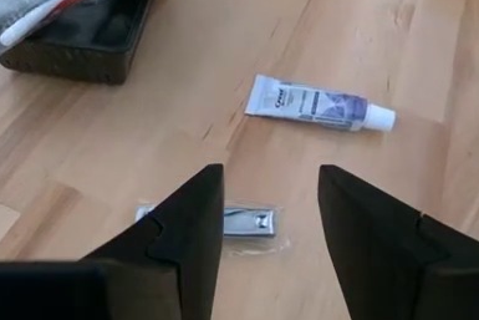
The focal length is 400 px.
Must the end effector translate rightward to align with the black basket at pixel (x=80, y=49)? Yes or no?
No.
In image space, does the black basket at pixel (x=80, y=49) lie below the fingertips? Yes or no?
No.
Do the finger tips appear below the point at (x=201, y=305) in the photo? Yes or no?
No.
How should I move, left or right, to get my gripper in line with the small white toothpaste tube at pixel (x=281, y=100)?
Right.
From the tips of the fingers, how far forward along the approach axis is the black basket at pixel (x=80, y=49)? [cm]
About 14 centimeters.
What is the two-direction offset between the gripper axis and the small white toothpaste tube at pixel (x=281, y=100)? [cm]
Right 2 centimeters / down 3 centimeters.
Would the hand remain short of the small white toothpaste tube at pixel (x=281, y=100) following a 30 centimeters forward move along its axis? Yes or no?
No.
